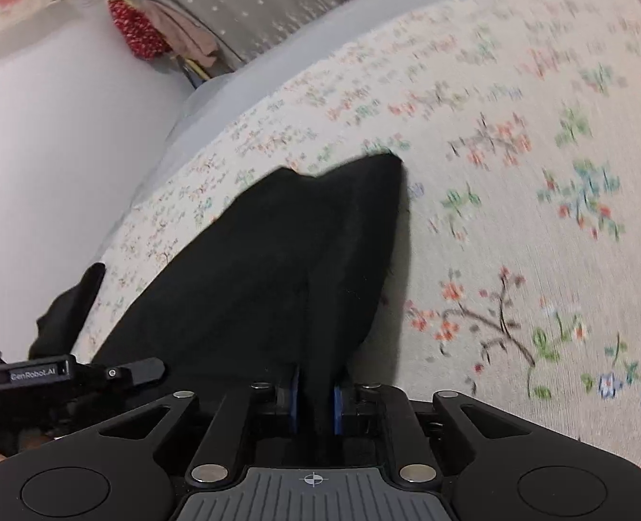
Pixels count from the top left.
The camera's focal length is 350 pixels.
what is the distance from camera to the spot at pixel (41, 347) minus the distance to the spot at pixel (424, 351)
40.7 cm more distance.
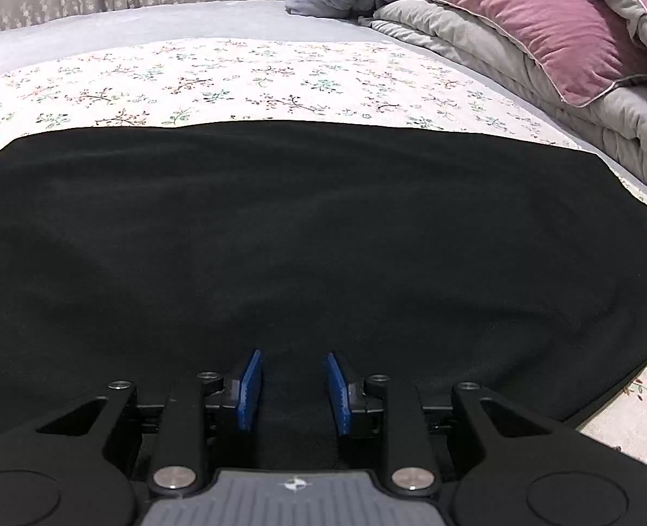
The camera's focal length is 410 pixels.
what is the distance from camera to the spot at pixel (192, 235) minus the distance to the spot at pixel (134, 514)
14.6 cm more distance.
